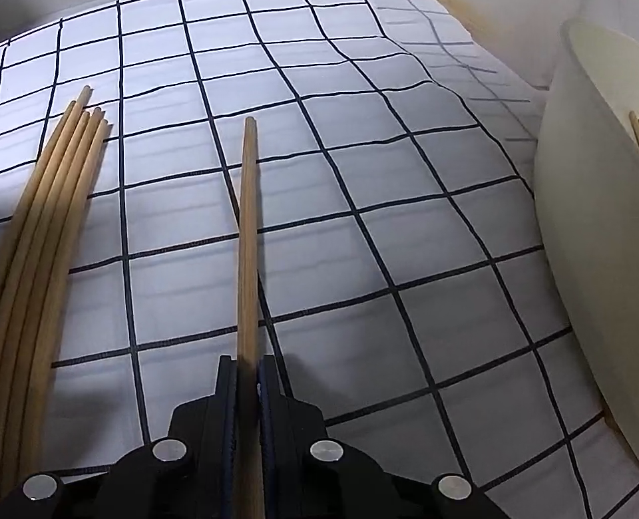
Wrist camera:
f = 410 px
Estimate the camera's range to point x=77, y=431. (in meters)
Somewhere near 0.106 meters.

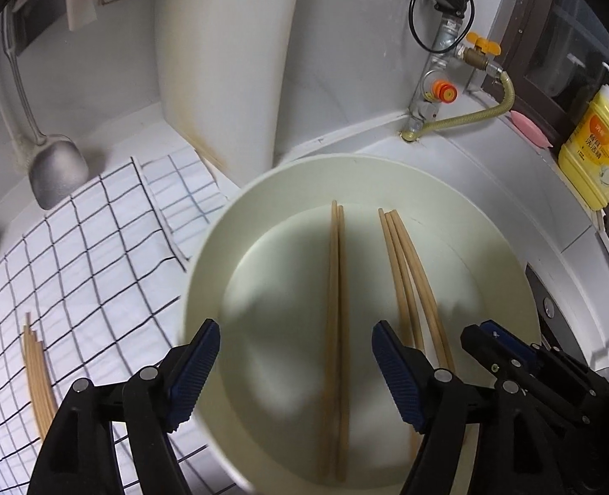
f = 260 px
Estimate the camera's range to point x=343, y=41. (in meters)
Somewhere near 0.191 meters.

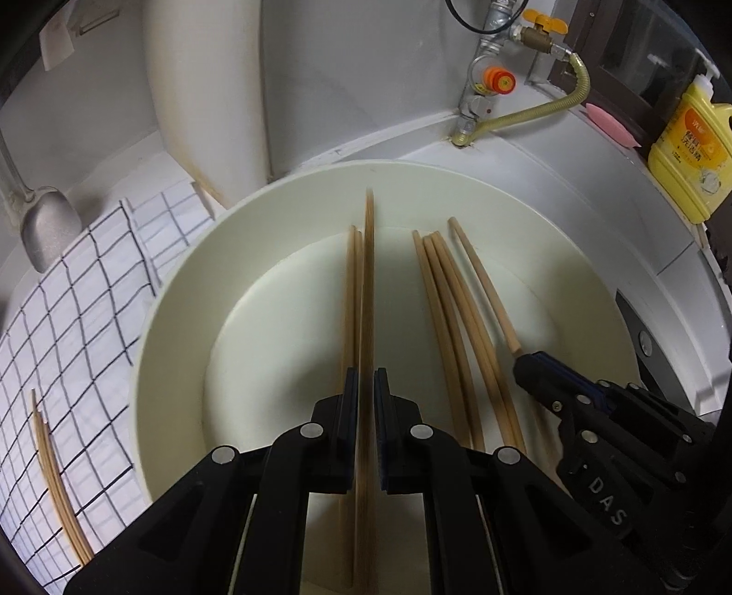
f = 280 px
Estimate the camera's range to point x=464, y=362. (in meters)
Somewhere near 0.166 meters.

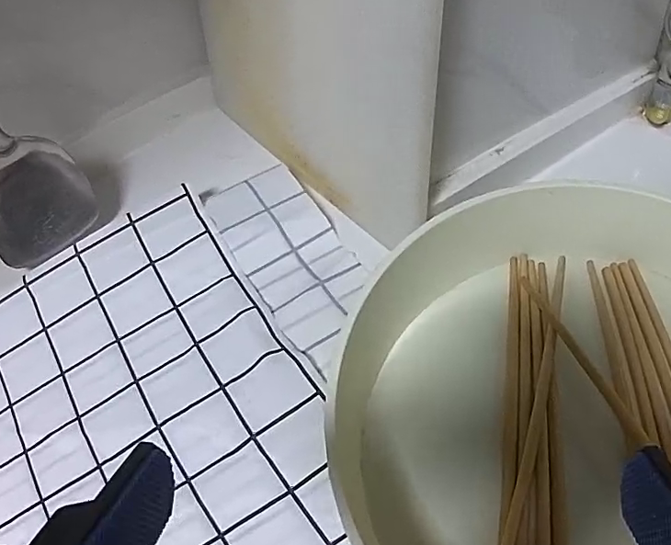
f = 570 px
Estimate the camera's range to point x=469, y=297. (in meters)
Somewhere near 0.335 meters.

